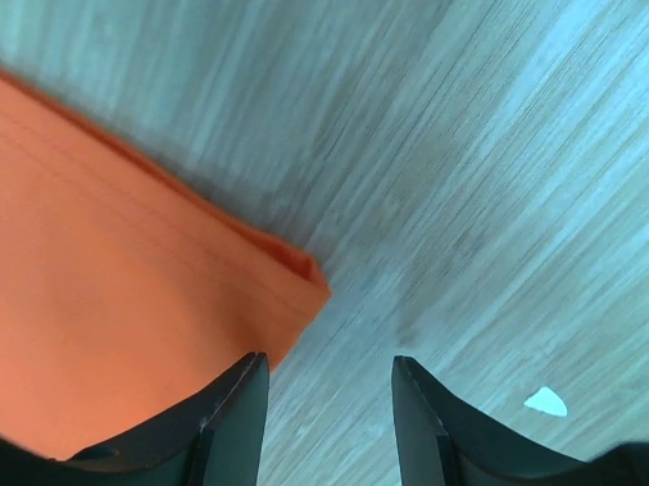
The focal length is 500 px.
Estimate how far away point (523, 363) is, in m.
0.16
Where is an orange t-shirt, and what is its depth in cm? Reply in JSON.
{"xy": [91, 291], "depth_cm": 16.5}
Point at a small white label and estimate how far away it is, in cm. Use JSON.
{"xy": [544, 400], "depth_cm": 16.2}
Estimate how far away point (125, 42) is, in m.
0.12
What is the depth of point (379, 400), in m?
0.17
